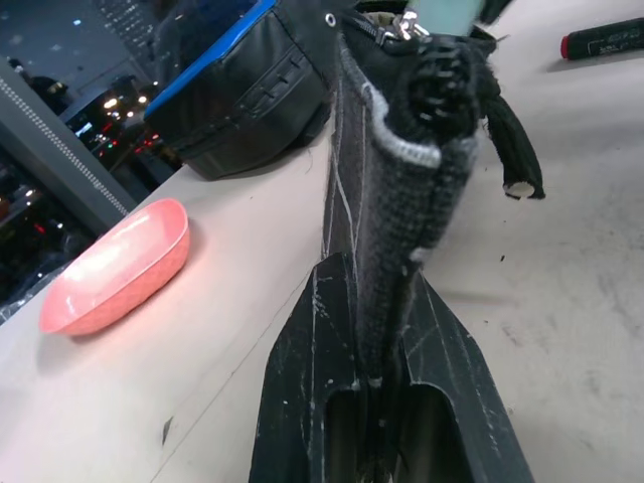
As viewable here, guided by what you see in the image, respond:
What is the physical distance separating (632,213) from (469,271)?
2.80 inches

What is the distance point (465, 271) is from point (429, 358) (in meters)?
0.139

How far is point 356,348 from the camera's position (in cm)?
6.2

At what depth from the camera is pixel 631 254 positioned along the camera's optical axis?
0.155 metres

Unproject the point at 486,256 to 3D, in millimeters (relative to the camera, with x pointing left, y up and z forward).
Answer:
(-79, -6, 190)

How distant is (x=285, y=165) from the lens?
421mm

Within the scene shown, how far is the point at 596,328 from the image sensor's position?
14.1cm

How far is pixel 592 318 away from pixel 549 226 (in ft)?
0.176

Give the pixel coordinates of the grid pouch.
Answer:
(387, 215)

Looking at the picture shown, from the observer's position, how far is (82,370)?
0.310m

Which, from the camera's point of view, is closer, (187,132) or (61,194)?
(187,132)

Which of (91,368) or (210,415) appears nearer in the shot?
(210,415)

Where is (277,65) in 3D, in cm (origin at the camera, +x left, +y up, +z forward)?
(4.2, 16.9, 37.4)

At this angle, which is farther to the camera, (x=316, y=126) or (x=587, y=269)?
(x=316, y=126)

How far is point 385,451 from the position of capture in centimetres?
6.5

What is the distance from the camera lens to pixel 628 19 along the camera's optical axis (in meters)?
0.289

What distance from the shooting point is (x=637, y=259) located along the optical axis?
5.97 inches

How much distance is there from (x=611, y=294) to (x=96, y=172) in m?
0.813
